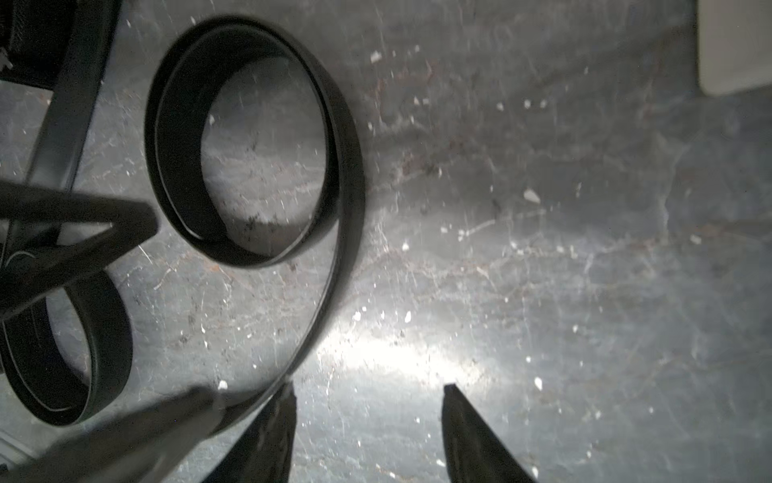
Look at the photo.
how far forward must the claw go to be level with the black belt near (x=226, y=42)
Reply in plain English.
In the pointing direction, the distance still to close between the jaws and the black belt near (x=226, y=42) is 0.148 m.
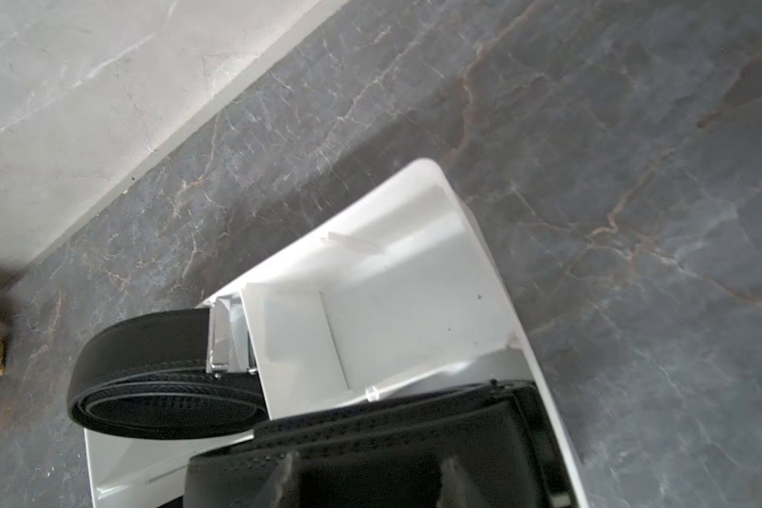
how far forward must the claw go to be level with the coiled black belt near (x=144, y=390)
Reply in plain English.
In the pointing direction, the distance still to close between the jaws and the coiled black belt near (x=144, y=390) is 0.086 m.
